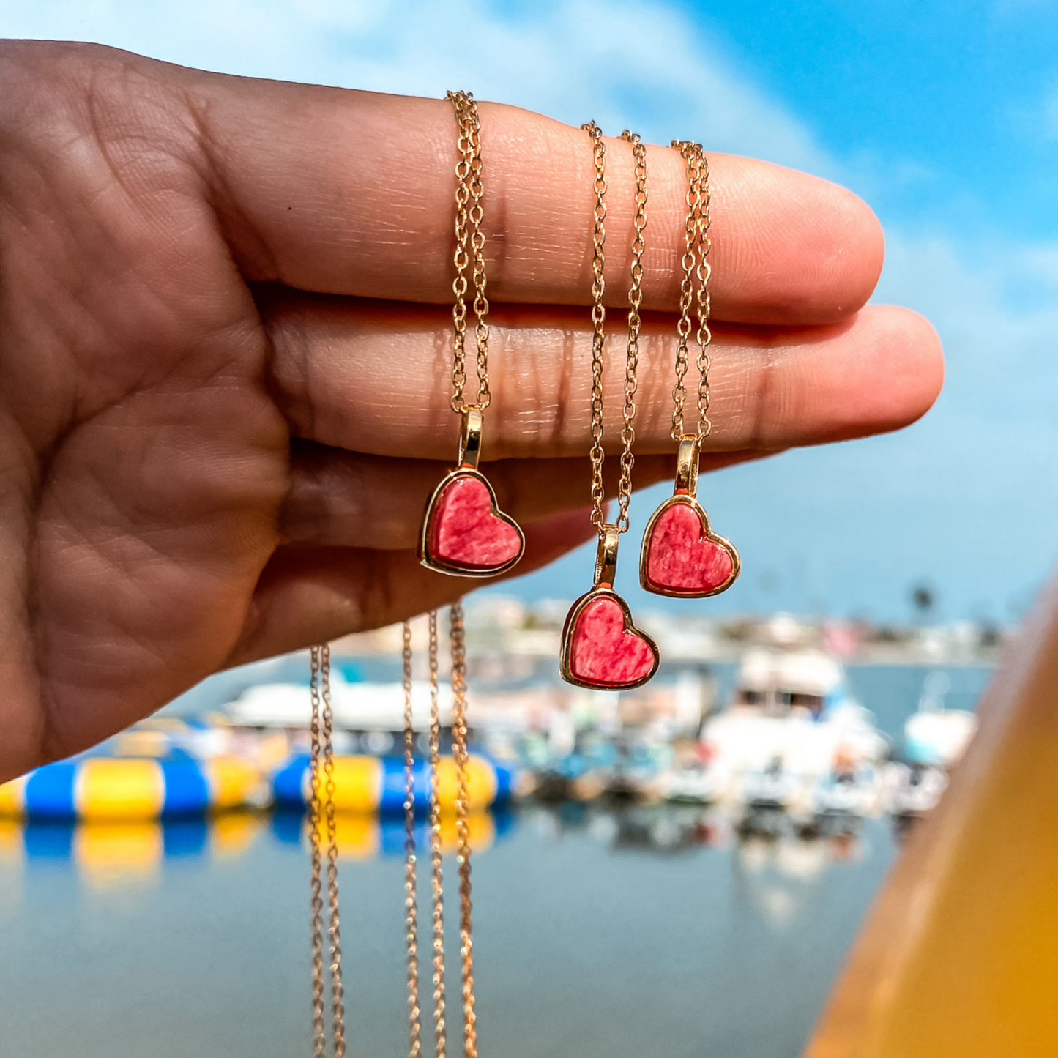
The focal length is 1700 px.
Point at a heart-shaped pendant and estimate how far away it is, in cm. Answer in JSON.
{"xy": [468, 518], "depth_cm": 16.9}
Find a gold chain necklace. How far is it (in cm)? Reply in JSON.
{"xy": [602, 608], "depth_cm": 17.5}
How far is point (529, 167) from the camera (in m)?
0.17
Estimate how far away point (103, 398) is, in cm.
17.5
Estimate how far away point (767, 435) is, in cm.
17.5
